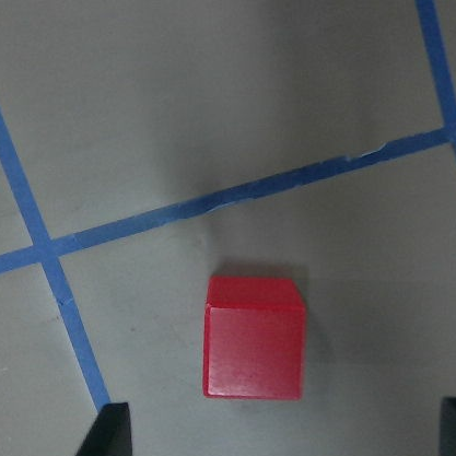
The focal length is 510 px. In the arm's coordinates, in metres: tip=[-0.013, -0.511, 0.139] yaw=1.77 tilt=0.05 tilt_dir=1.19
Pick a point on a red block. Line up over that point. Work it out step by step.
Red block: pixel (255, 337)
Going straight down, the gripper lands at: (264, 330)
Error right in the image ≈ -0.005 m
Error up in the image ≈ -0.002 m
Image right, in the arm's axes = (cos(yaw), sin(yaw)) = (cos(1.77), sin(1.77)) = (-0.198, 0.980)
Image up, in the arm's axes = (-sin(yaw), cos(yaw)) = (-0.980, -0.198)
Move = error right × image right + error up × image up = -0.005 × (-0.198, 0.980) + (-0.002) × (-0.980, -0.198) = (0.003, -0.005) m
Target = tip + move = (-0.013, -0.511) + (0.003, -0.005) = (-0.010, -0.516) m
Distance to move = √(0.003² + (-0.005)²) = 0.006 m
Lined up to begin with (within 0.02 m)? 0.006 < 0.02, so yes
